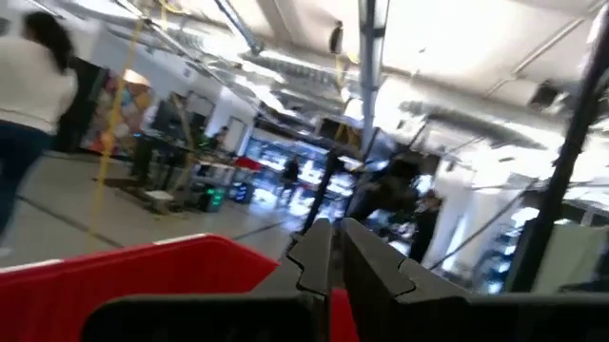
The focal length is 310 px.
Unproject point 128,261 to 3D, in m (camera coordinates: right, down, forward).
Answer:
(-0.265, 0.131, 0.455)

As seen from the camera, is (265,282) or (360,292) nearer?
(265,282)

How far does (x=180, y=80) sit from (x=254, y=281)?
5990 mm

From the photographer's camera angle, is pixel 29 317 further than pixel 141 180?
No

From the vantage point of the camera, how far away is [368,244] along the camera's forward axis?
8.3 cm

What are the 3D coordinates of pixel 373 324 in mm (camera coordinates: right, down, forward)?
(16, 36, 72)

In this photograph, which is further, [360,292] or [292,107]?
[292,107]

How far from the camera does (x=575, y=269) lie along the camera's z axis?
3466 mm

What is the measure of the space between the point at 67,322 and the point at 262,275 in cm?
32.4

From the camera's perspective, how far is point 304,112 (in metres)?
5.921

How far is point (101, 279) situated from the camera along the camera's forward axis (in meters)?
0.418

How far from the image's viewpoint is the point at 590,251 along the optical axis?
3399mm

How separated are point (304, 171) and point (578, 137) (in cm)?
524.0

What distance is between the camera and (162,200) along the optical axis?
4380 mm

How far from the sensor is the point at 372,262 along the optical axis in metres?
0.073

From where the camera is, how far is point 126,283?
1.510 ft

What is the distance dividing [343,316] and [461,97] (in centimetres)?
385.8
